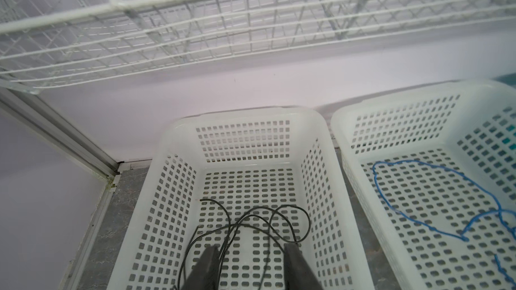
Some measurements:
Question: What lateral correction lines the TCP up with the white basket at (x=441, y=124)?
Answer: right: 33.7 cm

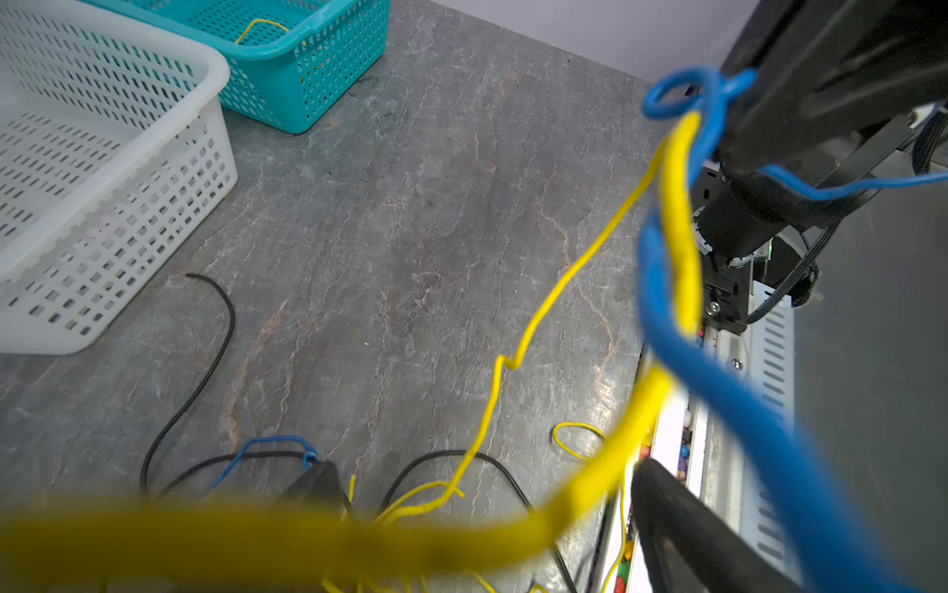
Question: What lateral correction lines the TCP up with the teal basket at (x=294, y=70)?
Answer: left: 17.0 cm

